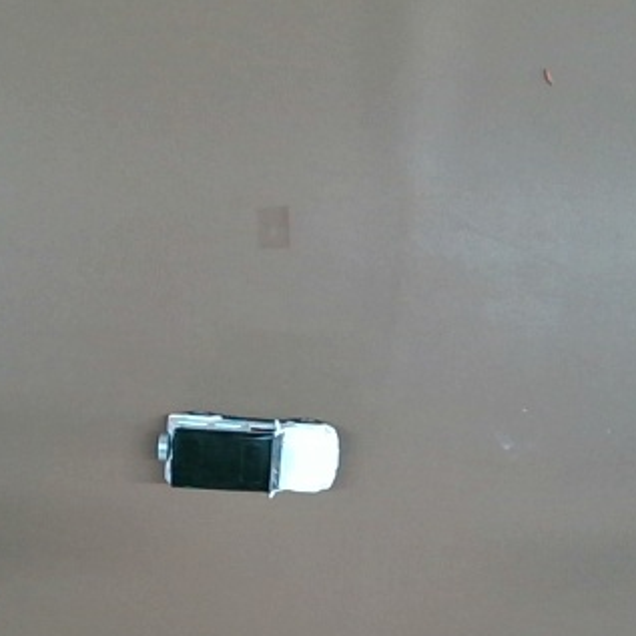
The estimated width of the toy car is 0.052 m.
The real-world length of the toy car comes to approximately 0.133 m.
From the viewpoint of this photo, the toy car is 0.552 m away.
